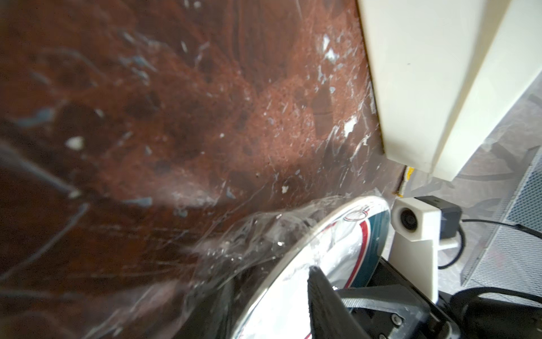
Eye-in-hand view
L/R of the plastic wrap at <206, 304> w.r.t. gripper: left
